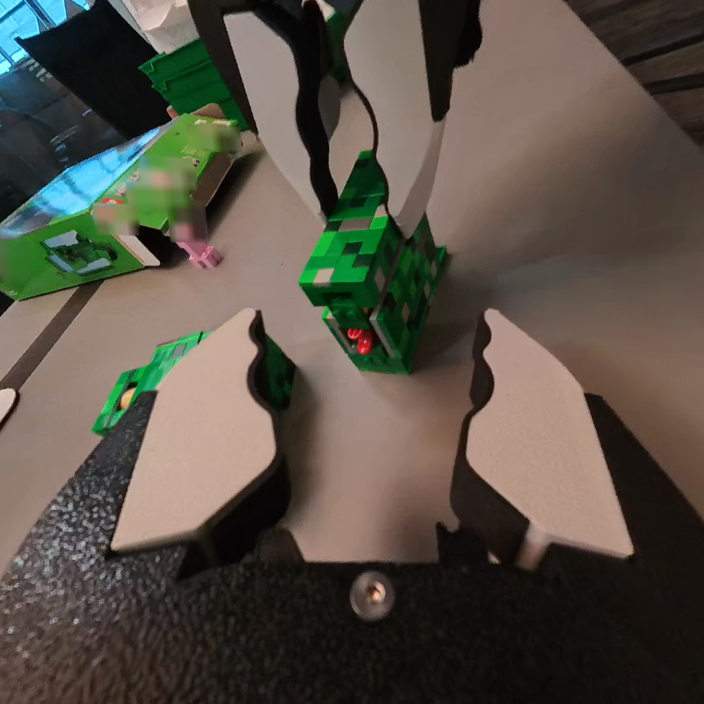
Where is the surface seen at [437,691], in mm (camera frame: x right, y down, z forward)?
(10, 38, 43)

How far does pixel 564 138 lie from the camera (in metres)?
0.264

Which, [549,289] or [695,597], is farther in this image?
[549,289]

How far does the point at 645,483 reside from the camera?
0.067 metres

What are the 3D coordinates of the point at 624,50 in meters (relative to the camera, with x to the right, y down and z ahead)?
(1.291, -1.435, 1.636)

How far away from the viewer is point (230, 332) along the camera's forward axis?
11.1 centimetres

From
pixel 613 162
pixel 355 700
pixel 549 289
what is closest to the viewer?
pixel 355 700

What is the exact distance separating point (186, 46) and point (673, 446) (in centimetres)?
69.9

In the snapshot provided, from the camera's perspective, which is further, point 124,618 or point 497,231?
point 497,231

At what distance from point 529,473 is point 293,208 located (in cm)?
36.1

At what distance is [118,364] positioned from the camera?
1.075 feet

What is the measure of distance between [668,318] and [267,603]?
19.5 cm

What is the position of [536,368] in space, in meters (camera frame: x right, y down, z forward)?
(0.048, 0.004, 0.095)

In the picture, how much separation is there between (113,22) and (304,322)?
5.300ft

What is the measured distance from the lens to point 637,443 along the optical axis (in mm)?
74

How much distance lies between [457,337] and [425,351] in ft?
0.062

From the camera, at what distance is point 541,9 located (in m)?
0.428

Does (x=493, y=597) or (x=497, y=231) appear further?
(x=497, y=231)

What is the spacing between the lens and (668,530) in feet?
0.198

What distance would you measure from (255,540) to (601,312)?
0.182 meters

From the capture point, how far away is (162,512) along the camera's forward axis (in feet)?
0.216

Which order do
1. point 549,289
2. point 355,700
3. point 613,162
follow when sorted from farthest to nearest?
point 613,162, point 549,289, point 355,700

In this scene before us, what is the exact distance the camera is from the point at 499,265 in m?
0.219
